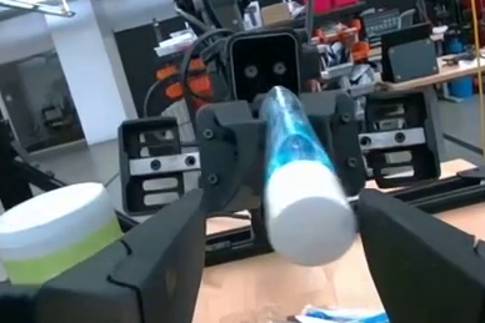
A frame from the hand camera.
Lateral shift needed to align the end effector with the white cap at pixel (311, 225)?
Right 0.6cm.
